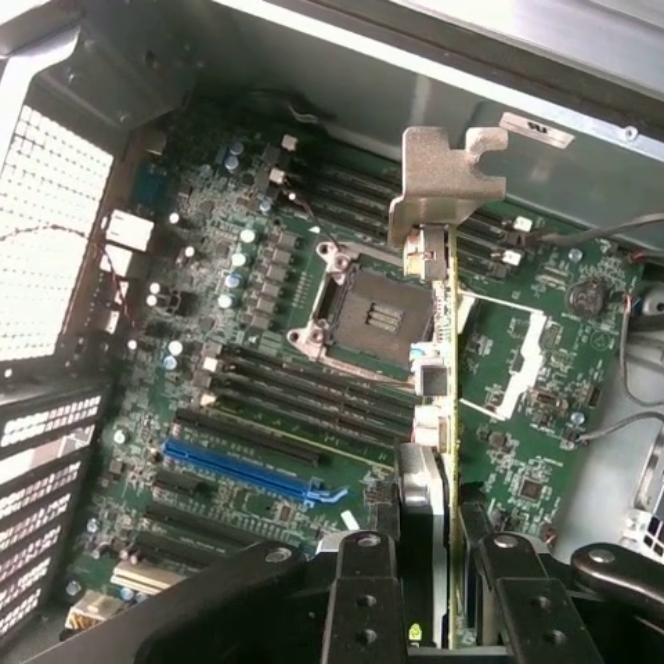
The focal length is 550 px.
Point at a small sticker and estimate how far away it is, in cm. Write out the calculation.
Pixel: (533, 130)
Edge pixels: (502, 118), (570, 142)
Apparent span = √((570 - 502)² + (142 - 118)²) = 72 px
True span ≈ 3.0 cm
Depth = focal length · true span / apparent span = 550 · 3.0 / 72 = 22.9 cm
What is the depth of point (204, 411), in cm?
33.0
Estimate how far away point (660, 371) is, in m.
0.35
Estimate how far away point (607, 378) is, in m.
0.34
